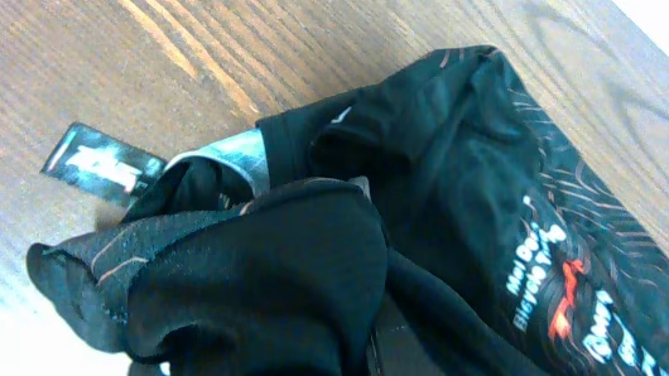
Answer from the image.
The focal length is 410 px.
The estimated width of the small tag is 3cm.
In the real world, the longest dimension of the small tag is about 5cm.
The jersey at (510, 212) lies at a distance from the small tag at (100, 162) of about 25cm.
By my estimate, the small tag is 21cm from the camera.
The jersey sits 28cm from the camera.
